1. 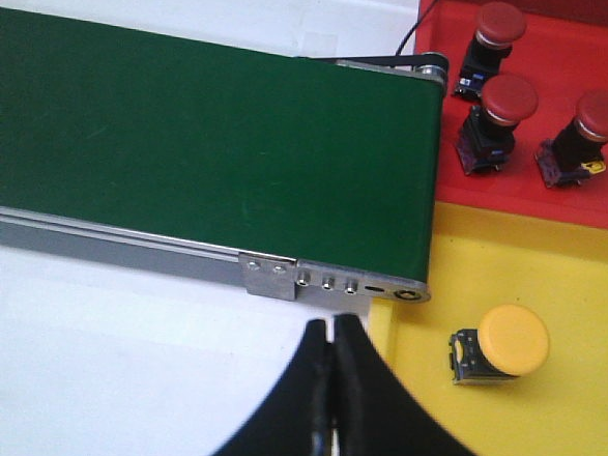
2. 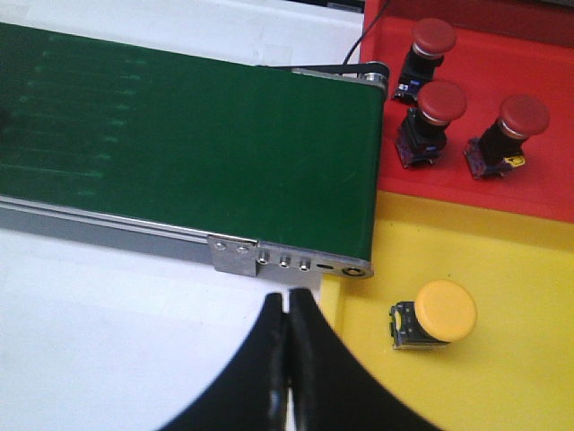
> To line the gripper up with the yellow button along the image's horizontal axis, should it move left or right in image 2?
right
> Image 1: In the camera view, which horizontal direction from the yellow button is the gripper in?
left
